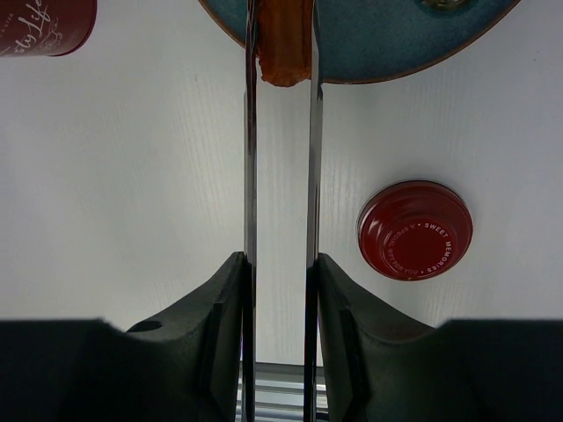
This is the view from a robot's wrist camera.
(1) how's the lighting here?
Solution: It's rather dim, but the main objects are still easy to make out.
(2) Depth order question: does pixel <145, 331> come after the blue-grey plate at <396, 36> going away from the camera? Answer yes or no.
Solution: no
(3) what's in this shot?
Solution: A gripper with two long metal jaws reaches over a white surface toward an orange-red item at a blue-grey plate, with a dark red round object to the right and part of another dark red one at top left.
(4) Find the distance between pixel <145, 331> and the blue-grey plate at <396, 36>. Report lengths in inches. Number only.
Solution: 8.1
(5) Depth estimate for pixel <38, 15>, please. Report lengths in inches. Number only.
Solution: 7.5
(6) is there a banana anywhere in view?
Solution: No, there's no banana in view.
(7) What's the distance from my viewpoint to pixel <486, 192>? Report lengths in inches. Number only.
Solution: 10.0
